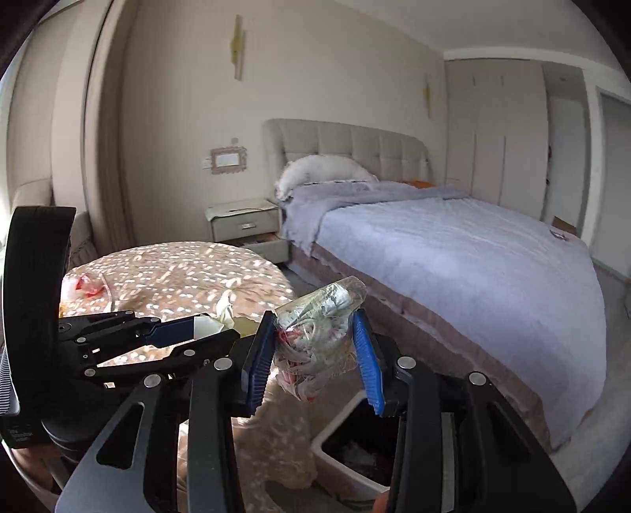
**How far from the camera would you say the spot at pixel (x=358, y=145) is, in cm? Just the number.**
199.3

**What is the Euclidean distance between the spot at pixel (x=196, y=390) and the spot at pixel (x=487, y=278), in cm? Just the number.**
74.3

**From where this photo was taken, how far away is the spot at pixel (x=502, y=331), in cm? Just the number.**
48.2

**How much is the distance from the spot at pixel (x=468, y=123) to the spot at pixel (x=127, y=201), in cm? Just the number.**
383.4

